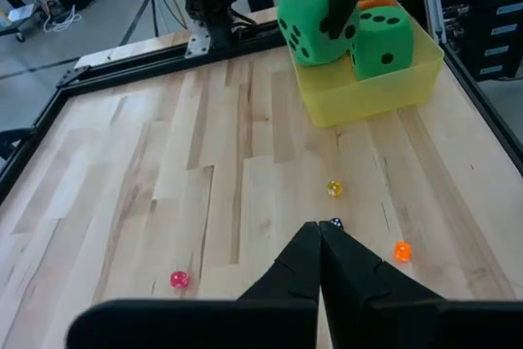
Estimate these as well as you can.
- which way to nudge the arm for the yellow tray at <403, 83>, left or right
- Right.
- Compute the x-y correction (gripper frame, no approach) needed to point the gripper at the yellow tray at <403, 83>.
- Right by 13.5 cm, then up by 3.2 cm.
